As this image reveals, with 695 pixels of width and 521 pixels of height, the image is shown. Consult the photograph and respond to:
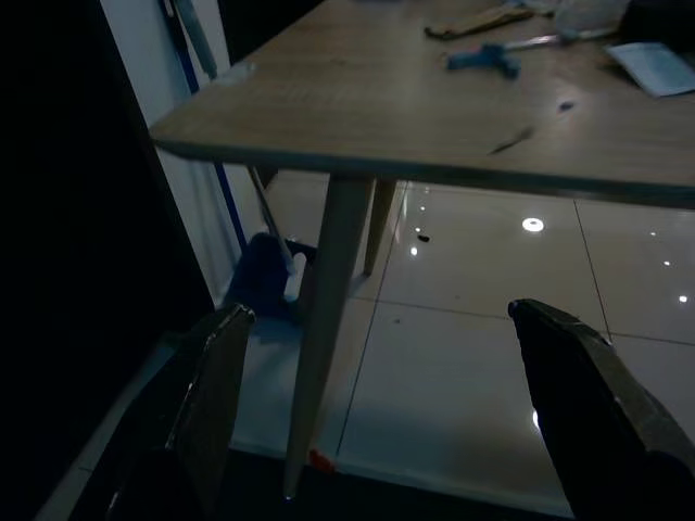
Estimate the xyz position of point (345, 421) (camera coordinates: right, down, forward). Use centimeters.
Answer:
(-1.2, 34.2, 92.8)

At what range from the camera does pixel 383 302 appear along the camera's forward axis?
3.902 ft

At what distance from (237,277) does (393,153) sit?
0.89 meters

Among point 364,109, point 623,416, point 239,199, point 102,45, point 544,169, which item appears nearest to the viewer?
point 623,416

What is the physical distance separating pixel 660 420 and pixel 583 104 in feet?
1.08

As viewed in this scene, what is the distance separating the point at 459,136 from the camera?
30.3 centimetres

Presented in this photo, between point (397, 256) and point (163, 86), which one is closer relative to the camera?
point (163, 86)

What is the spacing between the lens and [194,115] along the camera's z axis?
0.35 m

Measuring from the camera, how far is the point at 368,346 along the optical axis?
108.0 cm

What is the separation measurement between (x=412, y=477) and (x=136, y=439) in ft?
2.88

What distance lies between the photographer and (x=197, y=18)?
798 millimetres

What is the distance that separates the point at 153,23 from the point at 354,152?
66.2 centimetres

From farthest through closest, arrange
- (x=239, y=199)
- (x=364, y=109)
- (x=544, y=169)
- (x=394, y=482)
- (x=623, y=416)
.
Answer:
(x=239, y=199) → (x=394, y=482) → (x=364, y=109) → (x=544, y=169) → (x=623, y=416)

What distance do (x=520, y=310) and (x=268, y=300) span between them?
1048mm

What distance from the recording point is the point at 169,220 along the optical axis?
858 millimetres

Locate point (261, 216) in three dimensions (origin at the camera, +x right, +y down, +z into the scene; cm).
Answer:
(-25.1, -11.5, 123.8)

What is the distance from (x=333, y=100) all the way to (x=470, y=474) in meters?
0.76

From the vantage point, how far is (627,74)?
1.236ft

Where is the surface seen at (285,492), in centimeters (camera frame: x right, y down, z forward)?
(-12.1, 42.8, 80.9)

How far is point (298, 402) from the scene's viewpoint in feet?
2.12

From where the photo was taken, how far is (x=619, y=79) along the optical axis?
36.7 cm

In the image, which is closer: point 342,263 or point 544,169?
point 544,169
